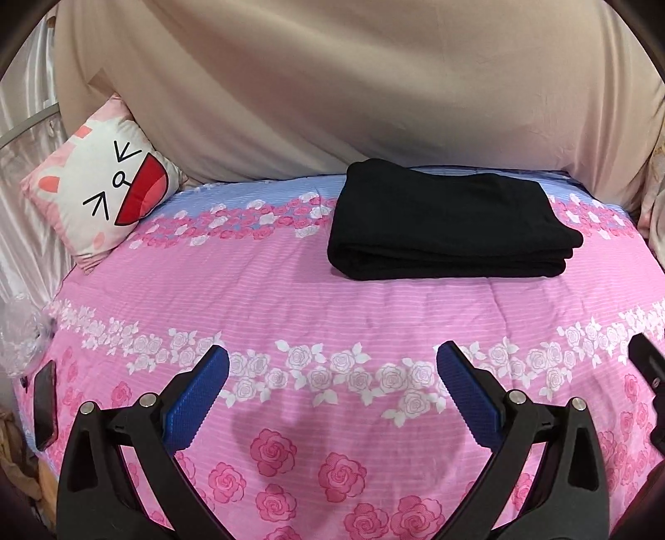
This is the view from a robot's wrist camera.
(1) Tell me how far into the scene the beige drape @ (x=353, y=83) sits, measured from the camera. Answer 'absent' if you can't see it.
Solution: 30.1 centimetres.
(2) How far is the pink rose-print bedspread @ (x=316, y=315) from where the picture was taken? Answer 'absent' if you can't see it.
Solution: 25.5 centimetres.
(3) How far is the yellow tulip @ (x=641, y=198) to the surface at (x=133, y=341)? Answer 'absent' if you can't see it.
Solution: absent
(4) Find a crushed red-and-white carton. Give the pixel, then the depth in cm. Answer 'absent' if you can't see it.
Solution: absent
